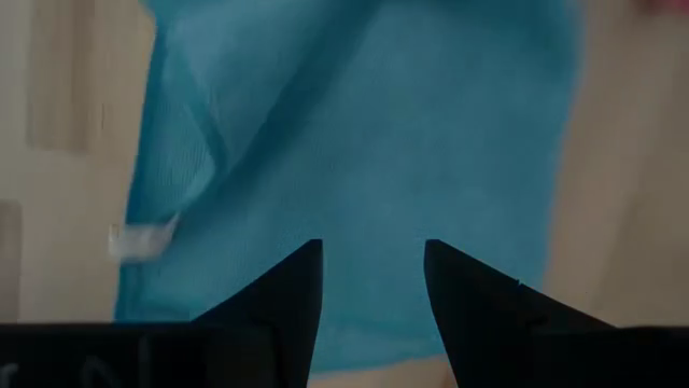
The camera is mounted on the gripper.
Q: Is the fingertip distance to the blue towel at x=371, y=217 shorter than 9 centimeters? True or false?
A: True.
